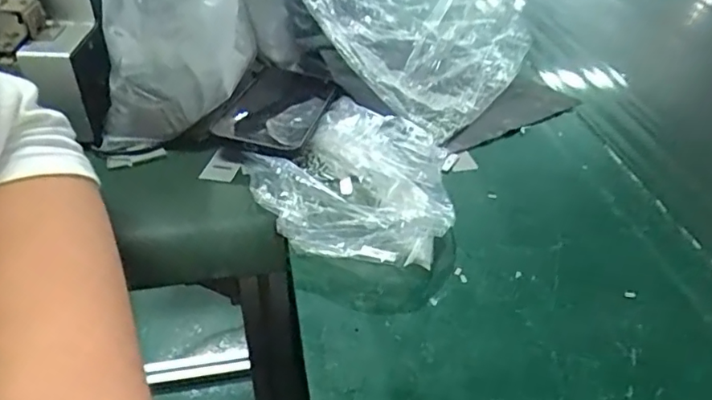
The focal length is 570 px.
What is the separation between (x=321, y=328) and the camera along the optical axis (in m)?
0.340

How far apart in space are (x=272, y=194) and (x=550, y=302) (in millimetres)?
199

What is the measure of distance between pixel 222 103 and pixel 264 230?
12.8 centimetres

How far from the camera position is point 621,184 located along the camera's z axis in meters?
0.453

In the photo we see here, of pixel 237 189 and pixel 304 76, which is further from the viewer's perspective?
pixel 304 76

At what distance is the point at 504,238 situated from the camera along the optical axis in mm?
403

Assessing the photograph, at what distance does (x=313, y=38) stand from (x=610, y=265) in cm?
33.1

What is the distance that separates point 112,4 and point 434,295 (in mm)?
319

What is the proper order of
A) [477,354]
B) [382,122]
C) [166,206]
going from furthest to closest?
[382,122] → [166,206] → [477,354]

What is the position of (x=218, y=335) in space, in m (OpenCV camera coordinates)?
(-0.288, 0.284, 1.201)

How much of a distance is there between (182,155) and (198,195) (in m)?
0.050

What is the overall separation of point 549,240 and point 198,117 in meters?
0.283

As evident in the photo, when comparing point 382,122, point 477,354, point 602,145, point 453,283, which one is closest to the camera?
point 477,354

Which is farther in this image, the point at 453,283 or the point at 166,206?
the point at 166,206

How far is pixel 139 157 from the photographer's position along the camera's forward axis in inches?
17.51

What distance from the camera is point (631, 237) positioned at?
406mm

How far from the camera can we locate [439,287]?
364 mm

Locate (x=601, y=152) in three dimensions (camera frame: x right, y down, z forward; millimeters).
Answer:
(215, -42, 499)

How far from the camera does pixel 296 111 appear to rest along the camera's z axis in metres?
0.622

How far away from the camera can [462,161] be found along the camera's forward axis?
473 mm

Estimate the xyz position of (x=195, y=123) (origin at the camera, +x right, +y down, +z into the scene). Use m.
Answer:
(-0.128, -0.061, 0.456)

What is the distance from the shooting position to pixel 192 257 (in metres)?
0.388

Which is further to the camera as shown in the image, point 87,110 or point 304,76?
point 304,76
